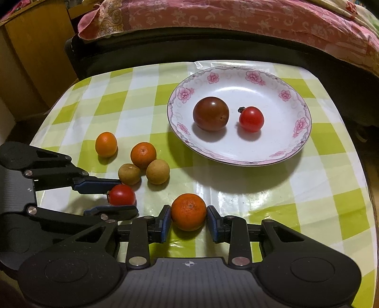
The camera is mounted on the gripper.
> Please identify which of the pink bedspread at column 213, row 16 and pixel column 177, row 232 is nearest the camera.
Pixel column 177, row 232.
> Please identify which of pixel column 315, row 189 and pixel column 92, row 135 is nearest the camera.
Pixel column 315, row 189.
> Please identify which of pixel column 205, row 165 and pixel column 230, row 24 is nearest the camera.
Pixel column 205, row 165.
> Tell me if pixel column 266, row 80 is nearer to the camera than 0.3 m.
Yes.
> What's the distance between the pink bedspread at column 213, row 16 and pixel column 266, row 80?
Roughly 0.161 m.
